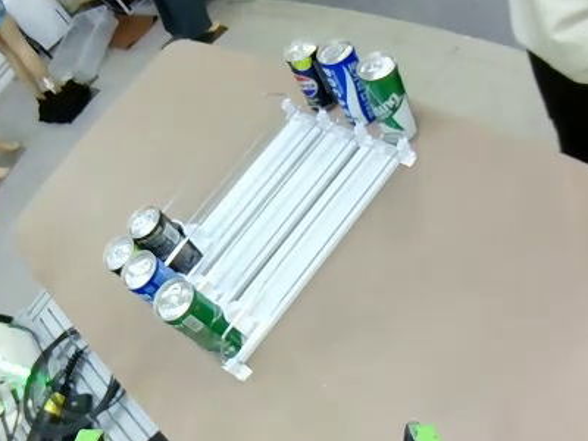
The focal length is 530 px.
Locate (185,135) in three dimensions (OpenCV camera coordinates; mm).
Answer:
(-195, -156, 956)

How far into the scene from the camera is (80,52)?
3.135m

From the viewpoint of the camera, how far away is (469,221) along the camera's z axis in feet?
2.096

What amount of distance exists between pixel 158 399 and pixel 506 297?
0.465m

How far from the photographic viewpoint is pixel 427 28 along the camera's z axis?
218.8cm

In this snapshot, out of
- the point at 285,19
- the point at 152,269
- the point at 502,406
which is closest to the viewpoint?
the point at 502,406

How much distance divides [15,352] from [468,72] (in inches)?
70.72

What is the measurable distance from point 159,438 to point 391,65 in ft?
2.180

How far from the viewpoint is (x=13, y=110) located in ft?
11.802

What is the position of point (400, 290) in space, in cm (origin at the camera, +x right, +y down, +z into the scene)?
(12.8, 8.2, 62.8)

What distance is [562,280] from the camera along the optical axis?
553 mm

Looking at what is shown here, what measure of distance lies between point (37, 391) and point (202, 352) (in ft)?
1.604

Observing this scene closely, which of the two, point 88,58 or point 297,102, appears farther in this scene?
point 88,58

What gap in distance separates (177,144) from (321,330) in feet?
1.578

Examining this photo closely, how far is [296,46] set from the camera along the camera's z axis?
0.778 metres

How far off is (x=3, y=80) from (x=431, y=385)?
4434 millimetres

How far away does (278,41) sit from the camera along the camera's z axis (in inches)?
100.70

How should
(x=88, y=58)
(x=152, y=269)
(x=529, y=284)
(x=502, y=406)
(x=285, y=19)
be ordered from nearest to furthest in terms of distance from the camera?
(x=502, y=406) → (x=529, y=284) → (x=152, y=269) → (x=285, y=19) → (x=88, y=58)

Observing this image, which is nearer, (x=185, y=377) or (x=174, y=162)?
(x=185, y=377)

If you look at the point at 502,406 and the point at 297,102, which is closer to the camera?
the point at 502,406

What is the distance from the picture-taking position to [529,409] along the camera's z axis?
49.4 cm

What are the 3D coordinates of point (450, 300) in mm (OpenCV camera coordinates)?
(181, 90, 595)

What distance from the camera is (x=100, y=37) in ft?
10.616
